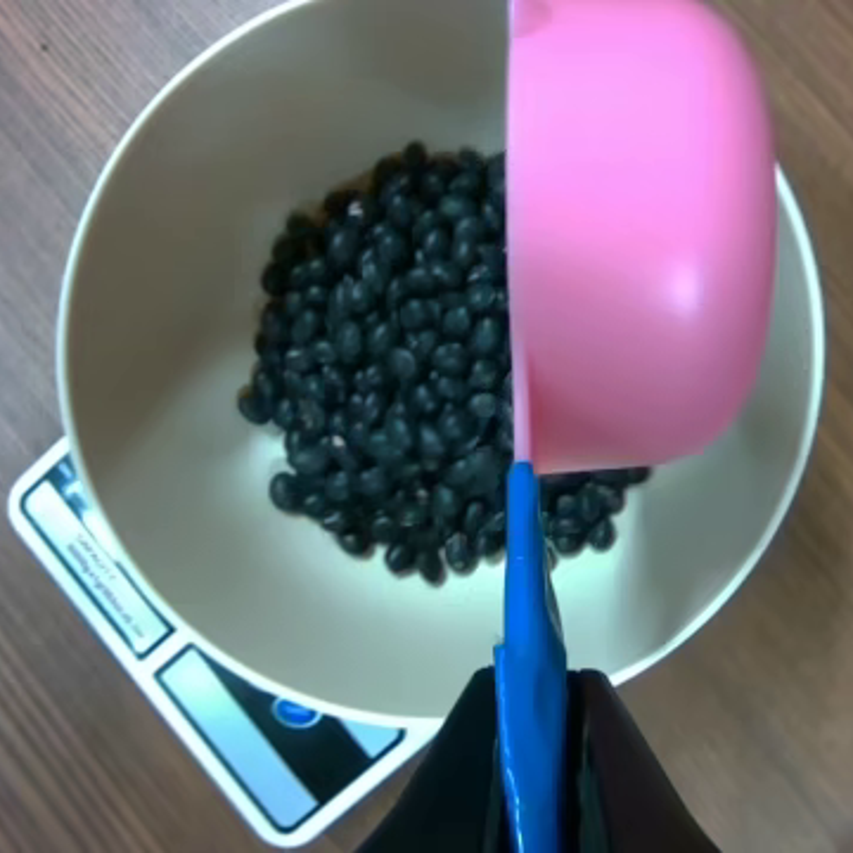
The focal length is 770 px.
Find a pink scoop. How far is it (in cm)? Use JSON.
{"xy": [638, 167], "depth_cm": 10.2}
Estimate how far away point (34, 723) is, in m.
0.263
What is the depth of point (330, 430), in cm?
22.0
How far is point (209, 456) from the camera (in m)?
0.208
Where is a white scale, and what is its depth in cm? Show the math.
Position in the image: (297, 761)
Endpoints: (9, 518), (364, 795)
Apparent span = sqrt((364 - 9)^2 + (795 - 518)^2) = 450 px
Real span ≈ 14.8 cm
Depth = focal length * real span / apparent span = 770 * 14.8 / 450 = 25.3 cm
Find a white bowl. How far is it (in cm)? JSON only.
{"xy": [344, 79], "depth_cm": 19.6}
